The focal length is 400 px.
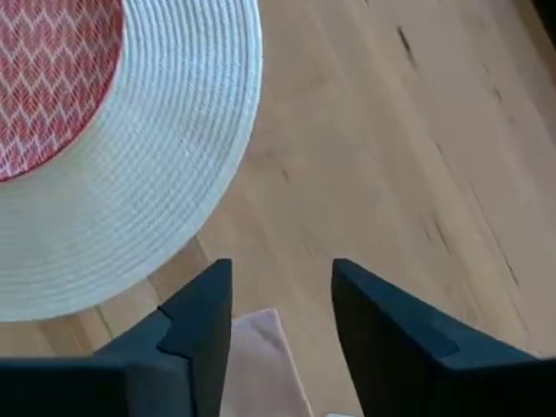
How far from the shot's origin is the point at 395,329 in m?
0.072

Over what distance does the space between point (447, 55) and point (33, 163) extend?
0.955ft

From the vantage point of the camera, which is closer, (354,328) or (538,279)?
(354,328)

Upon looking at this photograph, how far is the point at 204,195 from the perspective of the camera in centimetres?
27.3

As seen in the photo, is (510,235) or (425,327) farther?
(510,235)

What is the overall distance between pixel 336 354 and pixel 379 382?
0.206m

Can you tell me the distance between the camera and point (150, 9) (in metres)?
0.274

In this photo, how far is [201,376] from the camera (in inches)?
2.52

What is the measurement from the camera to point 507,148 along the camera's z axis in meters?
0.282

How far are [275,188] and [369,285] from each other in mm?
191

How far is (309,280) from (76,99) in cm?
20.1

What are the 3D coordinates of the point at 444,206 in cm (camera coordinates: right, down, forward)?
(11.3, -0.2, 27.9)

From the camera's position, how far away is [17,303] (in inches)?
10.53

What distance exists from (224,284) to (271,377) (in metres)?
0.210

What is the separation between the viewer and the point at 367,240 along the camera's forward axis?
277 millimetres

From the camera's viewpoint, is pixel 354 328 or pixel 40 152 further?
pixel 40 152

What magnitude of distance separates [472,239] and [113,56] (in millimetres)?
271

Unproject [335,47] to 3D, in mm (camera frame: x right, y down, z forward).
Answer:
(39, -112, 279)

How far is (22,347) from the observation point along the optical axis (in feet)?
0.877

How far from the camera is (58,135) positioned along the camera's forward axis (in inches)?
10.09

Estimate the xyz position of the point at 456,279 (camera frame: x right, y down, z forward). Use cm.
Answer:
(12.1, 4.8, 27.8)
